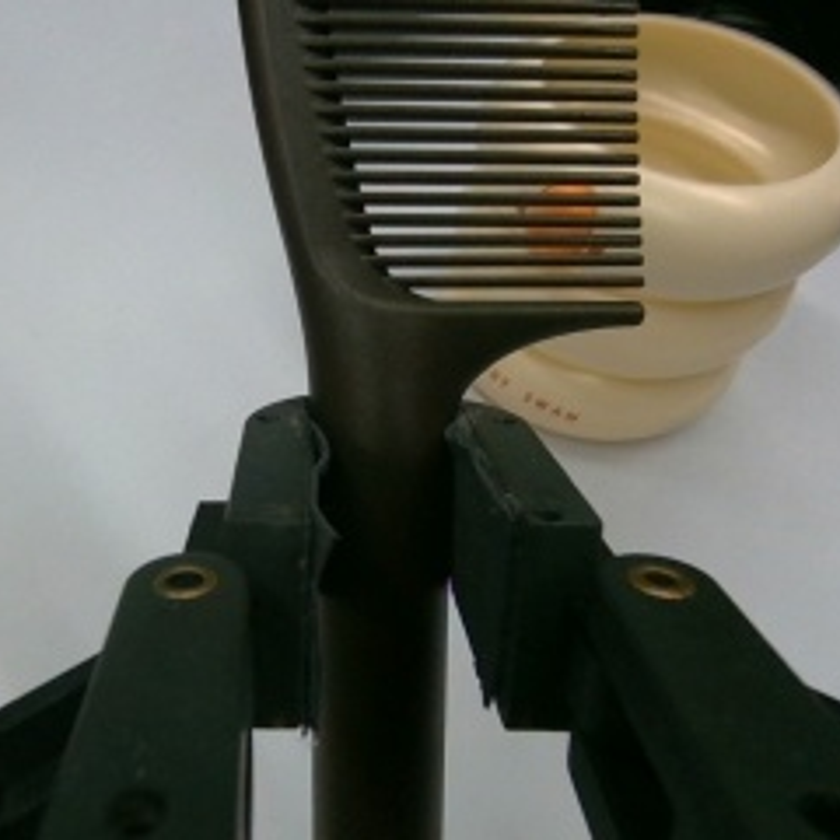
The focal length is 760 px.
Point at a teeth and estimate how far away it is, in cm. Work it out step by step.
Position in the image: (474, 96)
Edge pixels: (325, 146), (633, 140)
Span in pixels = √((633 - 325)² + (146 - 140)²) = 308 px
True span ≈ 3.6 cm
Distance from the camera = focal length · true span / span in pixels = 760 · 3.6 / 308 = 8.9 cm
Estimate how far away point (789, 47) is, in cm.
151.0
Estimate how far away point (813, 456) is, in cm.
25.4
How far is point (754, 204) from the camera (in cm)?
17.9
